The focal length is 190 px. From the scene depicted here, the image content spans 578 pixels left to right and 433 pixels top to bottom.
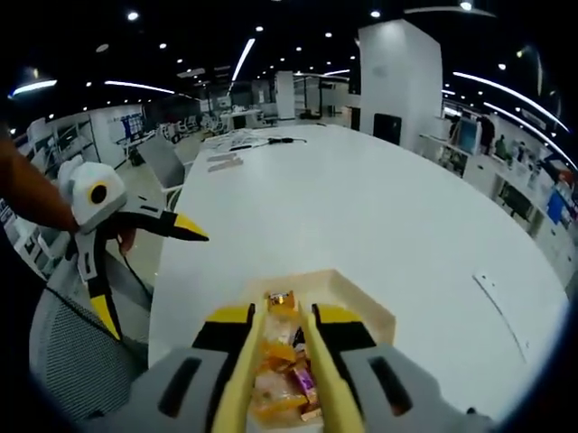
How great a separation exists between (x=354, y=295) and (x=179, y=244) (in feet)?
1.15

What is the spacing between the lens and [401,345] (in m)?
0.18

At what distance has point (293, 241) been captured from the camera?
1.172 ft

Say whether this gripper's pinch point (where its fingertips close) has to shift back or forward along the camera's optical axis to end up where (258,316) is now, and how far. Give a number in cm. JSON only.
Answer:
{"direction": "back", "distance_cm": 3.6}

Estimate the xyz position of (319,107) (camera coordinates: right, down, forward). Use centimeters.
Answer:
(115.5, -392.3, 563.2)

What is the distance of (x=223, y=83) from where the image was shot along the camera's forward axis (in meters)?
4.91

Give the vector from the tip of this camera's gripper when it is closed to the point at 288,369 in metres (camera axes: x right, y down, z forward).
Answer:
(-0.008, 0.098, 0.026)

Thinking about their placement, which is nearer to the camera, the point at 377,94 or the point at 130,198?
the point at 130,198

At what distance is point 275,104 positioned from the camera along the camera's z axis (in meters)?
5.49

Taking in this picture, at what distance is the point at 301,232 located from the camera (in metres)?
0.38

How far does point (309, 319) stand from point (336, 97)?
22.716 feet

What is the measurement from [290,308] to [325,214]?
0.25 m

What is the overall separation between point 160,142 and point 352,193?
1.52 metres

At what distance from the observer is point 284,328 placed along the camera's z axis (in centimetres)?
19.4

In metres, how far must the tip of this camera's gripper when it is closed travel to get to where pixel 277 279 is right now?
0.13

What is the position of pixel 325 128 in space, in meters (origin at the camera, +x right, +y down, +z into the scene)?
(0.326, -0.762, 1.400)

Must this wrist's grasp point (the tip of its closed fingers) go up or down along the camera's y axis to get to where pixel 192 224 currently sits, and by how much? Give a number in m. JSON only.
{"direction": "up", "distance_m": 0.052}

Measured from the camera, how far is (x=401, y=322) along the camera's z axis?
20.4cm

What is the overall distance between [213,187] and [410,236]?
567 millimetres

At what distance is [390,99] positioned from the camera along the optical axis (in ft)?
6.64

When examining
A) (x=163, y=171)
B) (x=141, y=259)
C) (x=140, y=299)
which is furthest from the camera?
(x=141, y=259)

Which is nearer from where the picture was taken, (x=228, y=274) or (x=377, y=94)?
(x=228, y=274)

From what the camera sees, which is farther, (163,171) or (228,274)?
(163,171)

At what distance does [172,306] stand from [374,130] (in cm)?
289.7

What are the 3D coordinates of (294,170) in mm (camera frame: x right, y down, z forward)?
(32, -175, 641)

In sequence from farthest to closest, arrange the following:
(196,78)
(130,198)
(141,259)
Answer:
1. (196,78)
2. (141,259)
3. (130,198)

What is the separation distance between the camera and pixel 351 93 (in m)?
2.79
